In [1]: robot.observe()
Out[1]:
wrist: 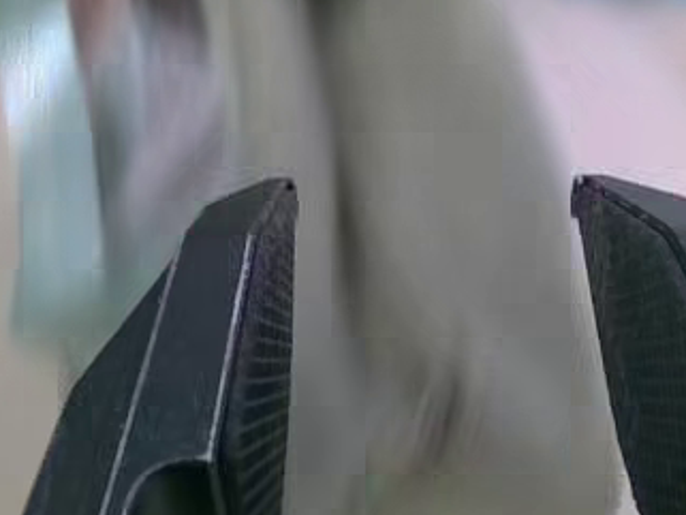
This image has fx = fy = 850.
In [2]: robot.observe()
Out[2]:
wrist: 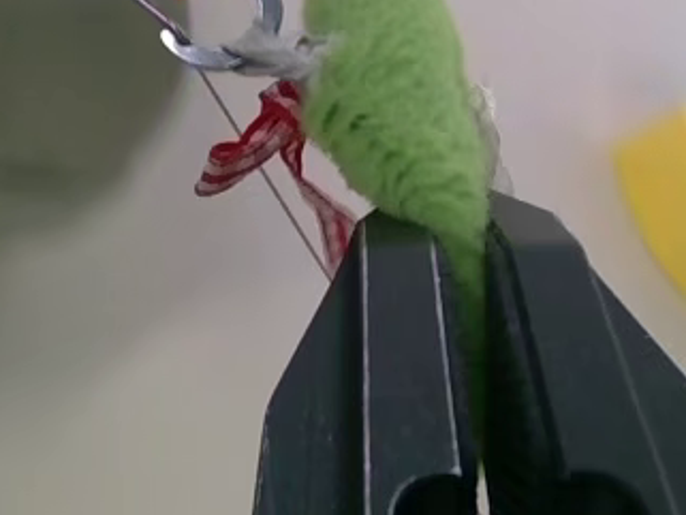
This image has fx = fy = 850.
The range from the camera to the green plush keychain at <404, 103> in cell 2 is 84mm.
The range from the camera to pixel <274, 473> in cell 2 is 63mm.
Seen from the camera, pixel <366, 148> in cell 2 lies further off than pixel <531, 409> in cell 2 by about 21mm.
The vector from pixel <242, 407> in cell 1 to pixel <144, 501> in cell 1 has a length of 10mm.
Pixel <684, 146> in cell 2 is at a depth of 402mm.
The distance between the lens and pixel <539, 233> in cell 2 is 82mm.
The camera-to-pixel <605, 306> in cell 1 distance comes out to 90mm.
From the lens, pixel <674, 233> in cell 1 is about 76mm away.
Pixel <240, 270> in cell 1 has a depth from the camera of 74mm.
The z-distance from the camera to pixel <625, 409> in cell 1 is 84mm.
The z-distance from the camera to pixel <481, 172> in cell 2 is 83mm.
